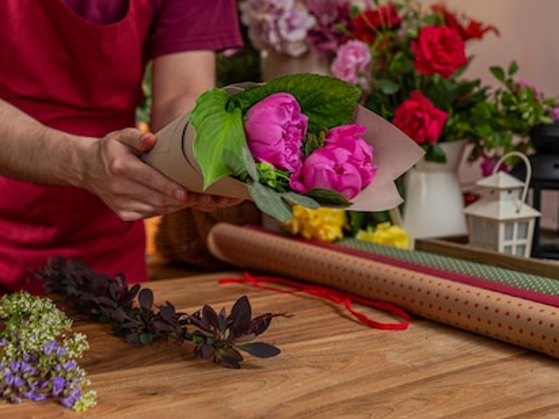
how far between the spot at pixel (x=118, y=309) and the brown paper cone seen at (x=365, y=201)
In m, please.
around 0.466 m
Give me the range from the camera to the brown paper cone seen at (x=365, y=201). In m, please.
around 2.069 m
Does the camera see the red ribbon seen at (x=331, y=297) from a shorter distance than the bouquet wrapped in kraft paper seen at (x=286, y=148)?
no
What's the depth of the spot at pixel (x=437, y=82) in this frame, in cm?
around 312.9 cm
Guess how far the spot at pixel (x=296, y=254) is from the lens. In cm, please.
around 273.9 cm
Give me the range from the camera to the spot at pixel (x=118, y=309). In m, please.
around 2.346 m
